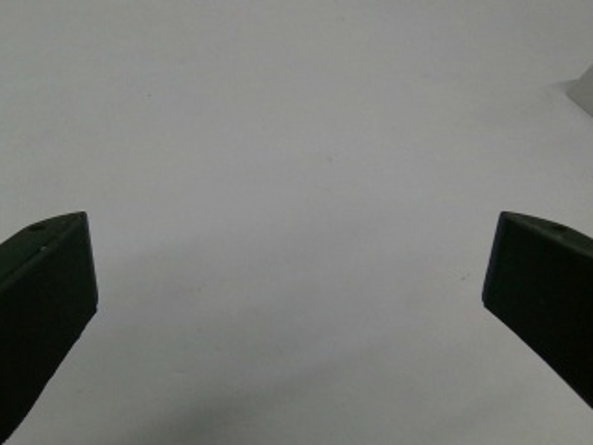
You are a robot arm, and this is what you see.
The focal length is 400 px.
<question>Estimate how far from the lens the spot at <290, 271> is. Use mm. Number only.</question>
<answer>159</answer>
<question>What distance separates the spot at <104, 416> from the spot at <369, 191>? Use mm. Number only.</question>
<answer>139</answer>
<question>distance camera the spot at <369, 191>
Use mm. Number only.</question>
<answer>191</answer>
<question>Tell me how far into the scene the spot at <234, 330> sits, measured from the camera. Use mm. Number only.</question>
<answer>142</answer>
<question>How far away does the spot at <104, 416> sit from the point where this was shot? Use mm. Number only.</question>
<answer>118</answer>
